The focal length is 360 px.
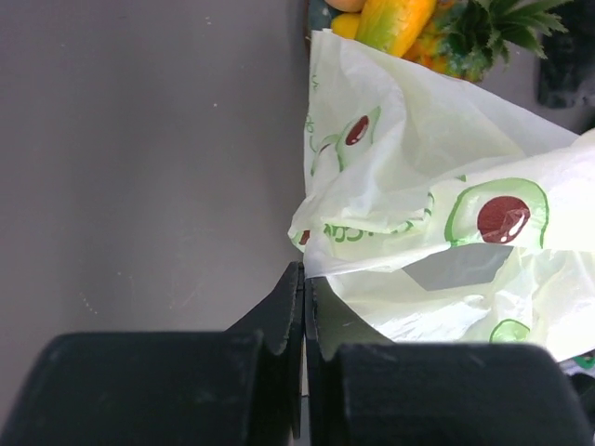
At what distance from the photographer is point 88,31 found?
349 mm

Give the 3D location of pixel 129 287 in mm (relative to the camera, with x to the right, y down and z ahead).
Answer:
(-191, 71, 399)

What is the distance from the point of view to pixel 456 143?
178 mm

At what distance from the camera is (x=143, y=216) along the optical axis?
0.39 meters

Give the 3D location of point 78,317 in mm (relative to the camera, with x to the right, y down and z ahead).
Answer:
(-241, 101, 387)

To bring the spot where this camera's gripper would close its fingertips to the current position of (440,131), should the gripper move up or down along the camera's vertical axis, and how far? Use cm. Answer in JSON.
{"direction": "up", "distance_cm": 6.5}

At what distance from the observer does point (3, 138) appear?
1.116 ft

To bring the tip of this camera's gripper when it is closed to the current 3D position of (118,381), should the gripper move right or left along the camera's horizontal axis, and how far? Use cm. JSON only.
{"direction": "left", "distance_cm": 1.7}

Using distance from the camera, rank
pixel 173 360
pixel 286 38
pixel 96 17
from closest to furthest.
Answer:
pixel 173 360, pixel 96 17, pixel 286 38

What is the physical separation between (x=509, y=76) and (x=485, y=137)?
44.4cm

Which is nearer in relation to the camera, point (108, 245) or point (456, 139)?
point (456, 139)

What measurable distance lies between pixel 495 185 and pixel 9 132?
412mm

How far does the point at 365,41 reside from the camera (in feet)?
1.11

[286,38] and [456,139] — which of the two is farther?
[286,38]

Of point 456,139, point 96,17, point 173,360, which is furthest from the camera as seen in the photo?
point 96,17

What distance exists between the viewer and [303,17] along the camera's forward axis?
0.41 m

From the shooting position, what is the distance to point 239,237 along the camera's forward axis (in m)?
0.43

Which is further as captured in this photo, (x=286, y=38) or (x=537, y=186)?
(x=286, y=38)

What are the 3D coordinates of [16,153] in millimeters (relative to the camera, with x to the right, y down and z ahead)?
(-275, -67, 345)

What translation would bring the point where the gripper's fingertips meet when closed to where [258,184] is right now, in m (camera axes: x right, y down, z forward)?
(-0.052, -0.065, 0.280)

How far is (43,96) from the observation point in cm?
34.5

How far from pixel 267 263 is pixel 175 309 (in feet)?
0.39

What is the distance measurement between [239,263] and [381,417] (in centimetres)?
41.6

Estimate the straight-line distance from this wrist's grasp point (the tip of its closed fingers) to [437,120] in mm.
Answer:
102

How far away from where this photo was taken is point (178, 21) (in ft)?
1.22

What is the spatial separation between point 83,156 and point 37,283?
13.9 cm

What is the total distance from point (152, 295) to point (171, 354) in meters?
0.41
